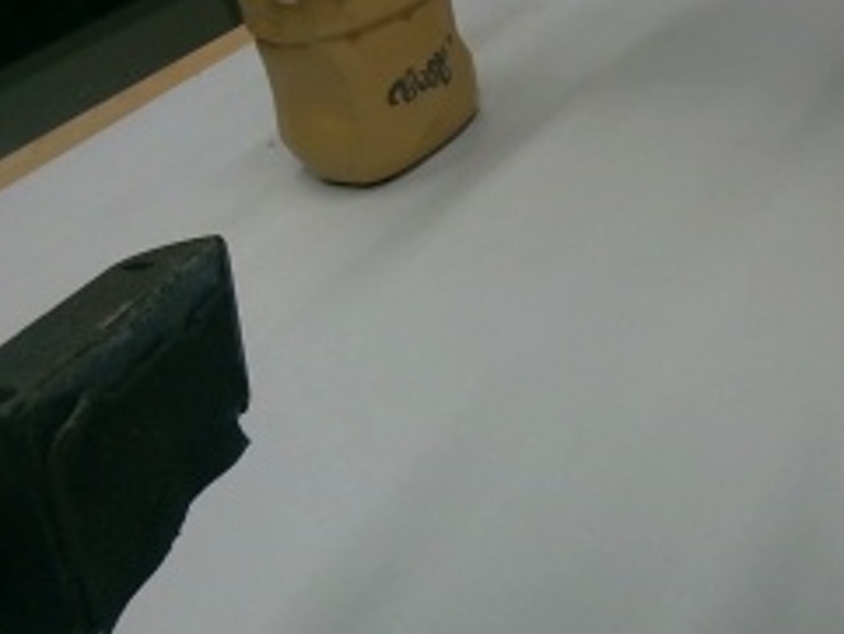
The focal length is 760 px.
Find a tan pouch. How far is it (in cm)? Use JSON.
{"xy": [365, 54], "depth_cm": 27.1}
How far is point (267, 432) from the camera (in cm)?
21.4
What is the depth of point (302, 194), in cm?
31.1
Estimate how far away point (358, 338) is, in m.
0.236
